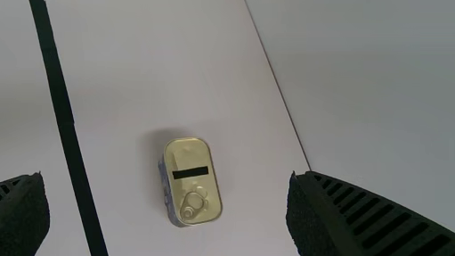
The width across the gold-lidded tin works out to 2.3 inches.
